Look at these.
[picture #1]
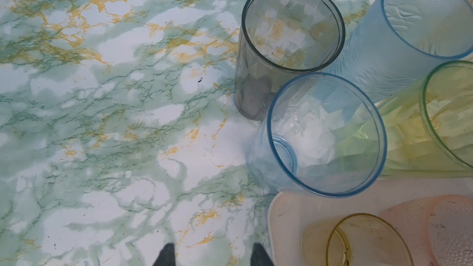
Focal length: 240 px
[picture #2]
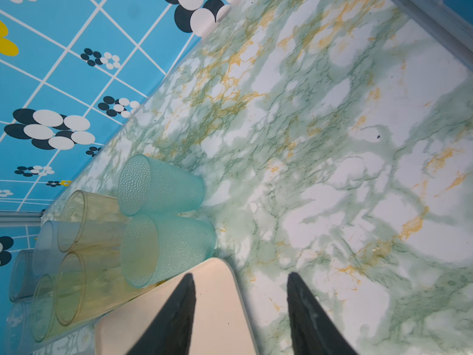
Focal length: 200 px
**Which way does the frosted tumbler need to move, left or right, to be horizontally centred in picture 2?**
Right

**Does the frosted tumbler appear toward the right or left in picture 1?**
Right

